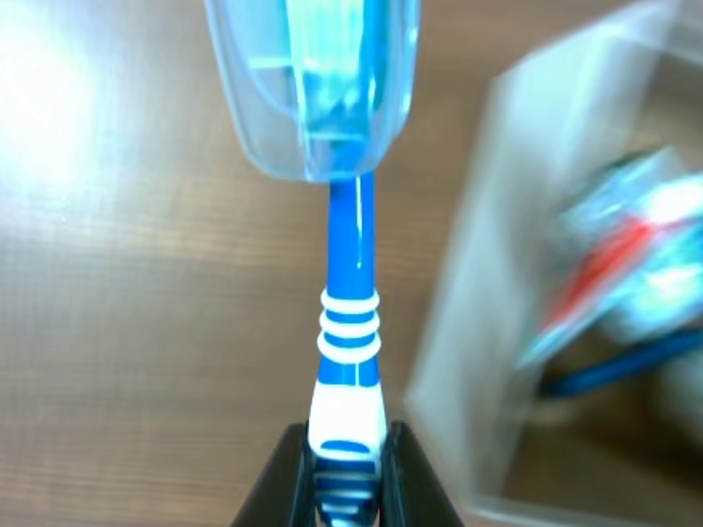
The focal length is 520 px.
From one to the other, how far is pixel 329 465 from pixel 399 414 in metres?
0.221

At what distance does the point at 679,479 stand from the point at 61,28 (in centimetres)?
38.1

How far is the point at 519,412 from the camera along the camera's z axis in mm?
300

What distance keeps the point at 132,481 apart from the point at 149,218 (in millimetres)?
145

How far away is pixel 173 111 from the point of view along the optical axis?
0.256m

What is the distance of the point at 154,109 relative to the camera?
0.837ft

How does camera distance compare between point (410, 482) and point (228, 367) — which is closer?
point (410, 482)

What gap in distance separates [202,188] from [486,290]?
14.7cm

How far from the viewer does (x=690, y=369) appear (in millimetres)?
267

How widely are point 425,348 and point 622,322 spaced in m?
0.106

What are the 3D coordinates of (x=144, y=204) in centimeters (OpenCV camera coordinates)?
(-10.4, -3.0, 26.1)

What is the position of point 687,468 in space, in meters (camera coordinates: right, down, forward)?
(0.186, 0.113, 0.283)

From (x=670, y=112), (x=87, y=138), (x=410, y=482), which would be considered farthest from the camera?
(x=670, y=112)

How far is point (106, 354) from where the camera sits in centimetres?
27.2

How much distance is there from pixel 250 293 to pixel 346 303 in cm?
20.0

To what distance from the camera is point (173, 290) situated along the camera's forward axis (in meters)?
0.270

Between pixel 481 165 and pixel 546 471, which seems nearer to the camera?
pixel 546 471

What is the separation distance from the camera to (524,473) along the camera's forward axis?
0.753 ft

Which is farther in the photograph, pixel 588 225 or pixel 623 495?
pixel 588 225

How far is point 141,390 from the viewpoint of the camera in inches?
10.90

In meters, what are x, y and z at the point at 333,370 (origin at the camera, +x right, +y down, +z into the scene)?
(-0.003, 0.017, 0.084)

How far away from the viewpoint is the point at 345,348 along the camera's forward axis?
8.3cm

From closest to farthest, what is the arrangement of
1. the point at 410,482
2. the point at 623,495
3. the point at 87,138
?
the point at 410,482, the point at 623,495, the point at 87,138
